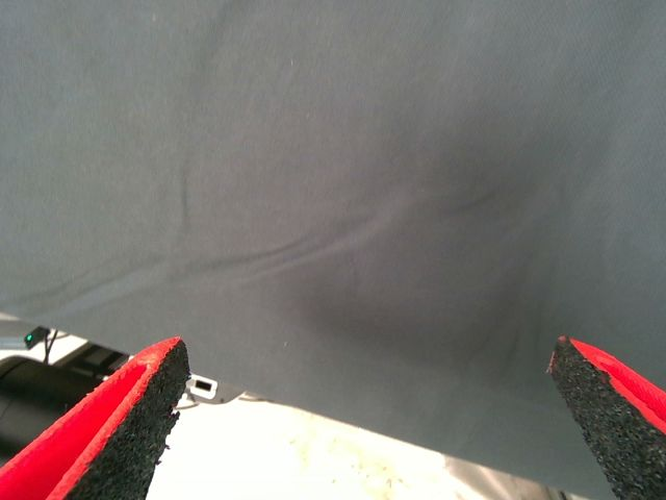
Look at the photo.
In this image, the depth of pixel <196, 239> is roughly 17.5 cm.
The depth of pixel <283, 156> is 15.8 cm.
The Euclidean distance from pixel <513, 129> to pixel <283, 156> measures 8.7 cm.
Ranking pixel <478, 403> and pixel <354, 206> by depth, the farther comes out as pixel <478, 403>.
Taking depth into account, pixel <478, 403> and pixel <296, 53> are 17.8 cm apart.
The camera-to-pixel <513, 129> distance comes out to 14.7 cm.
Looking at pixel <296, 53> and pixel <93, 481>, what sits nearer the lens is pixel <93, 481>.
